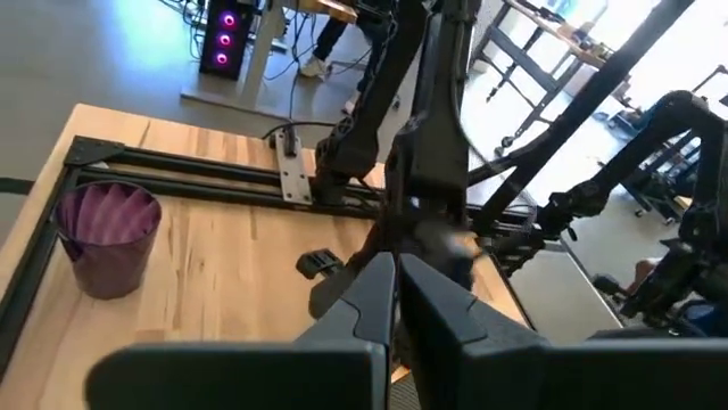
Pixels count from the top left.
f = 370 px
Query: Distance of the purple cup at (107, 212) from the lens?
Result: It's roughly 41.4 cm from the lens.
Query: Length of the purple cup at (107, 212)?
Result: 12.2 cm, roughly.
